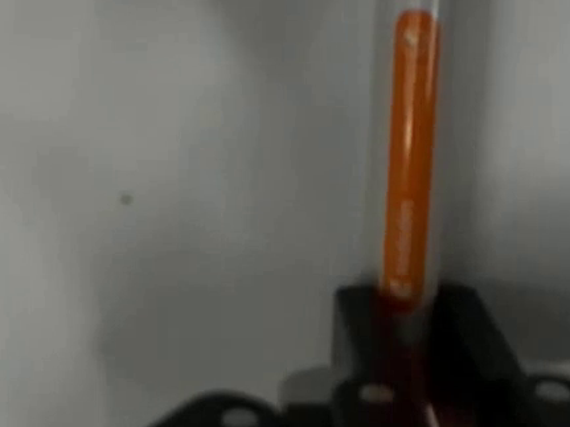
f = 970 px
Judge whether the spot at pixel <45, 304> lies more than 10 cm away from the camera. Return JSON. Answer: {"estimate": true}
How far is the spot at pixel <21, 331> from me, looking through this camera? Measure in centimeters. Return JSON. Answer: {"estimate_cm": 17.8}
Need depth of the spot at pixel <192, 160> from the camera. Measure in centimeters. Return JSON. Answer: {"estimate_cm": 16.8}
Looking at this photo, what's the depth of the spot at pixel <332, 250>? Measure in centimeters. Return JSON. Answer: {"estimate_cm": 17.3}
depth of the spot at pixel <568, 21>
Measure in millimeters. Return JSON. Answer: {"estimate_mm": 162}
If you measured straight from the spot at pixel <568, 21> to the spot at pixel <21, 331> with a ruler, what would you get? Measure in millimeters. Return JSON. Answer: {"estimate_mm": 110}
